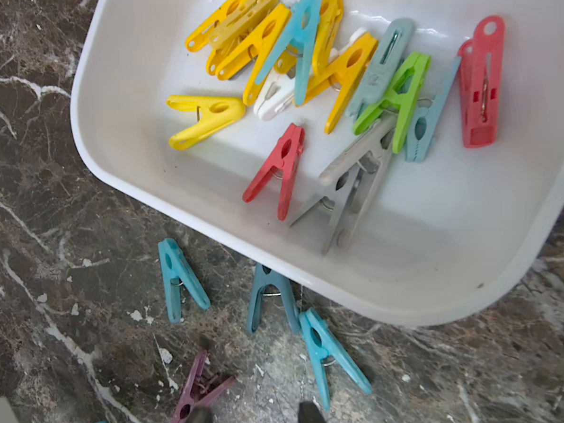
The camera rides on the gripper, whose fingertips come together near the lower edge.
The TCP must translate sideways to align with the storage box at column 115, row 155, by 0.090 m to the left.
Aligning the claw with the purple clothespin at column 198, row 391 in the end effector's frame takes 0.040 m to the left and 0.101 m down.
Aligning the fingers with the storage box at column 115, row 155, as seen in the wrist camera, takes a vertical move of 0.042 m up.
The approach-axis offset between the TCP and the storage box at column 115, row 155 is 0.141 m.
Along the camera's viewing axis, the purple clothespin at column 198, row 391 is 0.225 m out.
